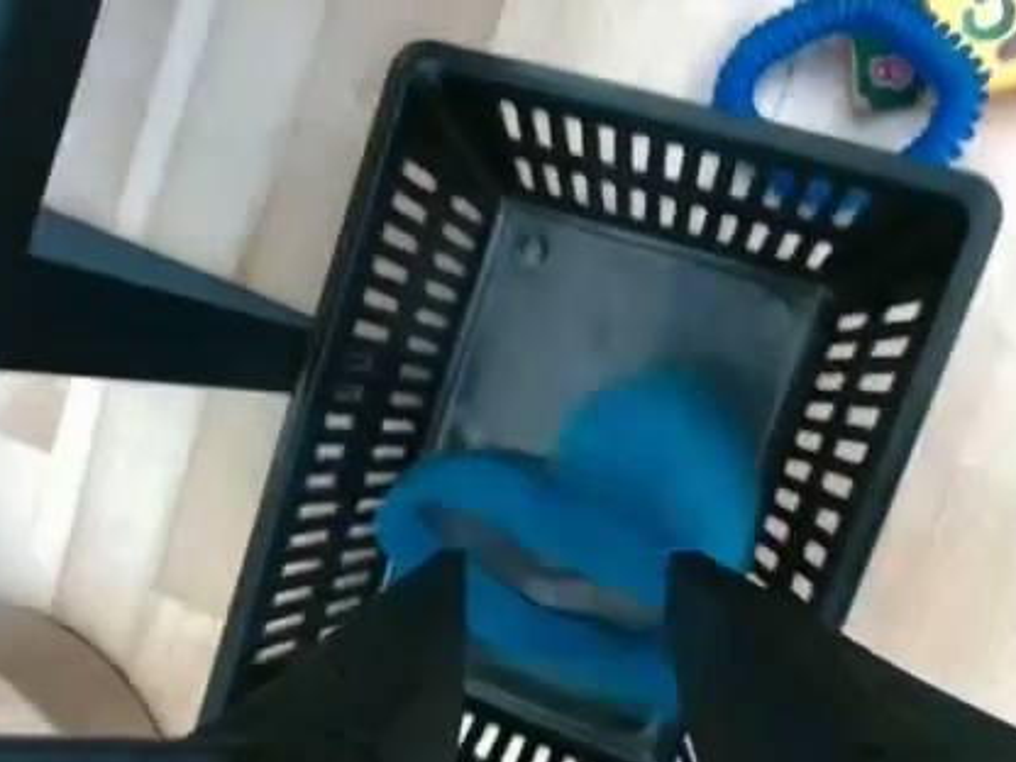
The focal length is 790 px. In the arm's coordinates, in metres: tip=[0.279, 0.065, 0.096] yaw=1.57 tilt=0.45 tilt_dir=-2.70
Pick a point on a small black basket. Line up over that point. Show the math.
Small black basket: pixel (597, 233)
Spot straight below the gripper: (592, 554)
Error right in the picture ≈ 0.000 m
Error up in the picture ≈ 0.078 m
Picture right, in the arm's axes = (cos(yaw), sin(yaw)) = (cos(1.57), sin(1.57)) = (0.001, 1.000)
Picture up, in the arm's axes = (-sin(yaw), cos(yaw)) = (-1.000, 0.001)
Move = error right × picture right + error up × picture up = 0.000 × (0.001, 1.000) + 0.078 × (-1.000, 0.001) = (-0.078, 0.000) m
New position = tip + move = (0.279, 0.065) + (-0.078, 0.000) = (0.201, 0.065) m
Distance to move = √((-0.078)² + 0.000²) = 0.078 m
Lined up already (within 0.02 m)? 0.078 ≥ 0.02, so no
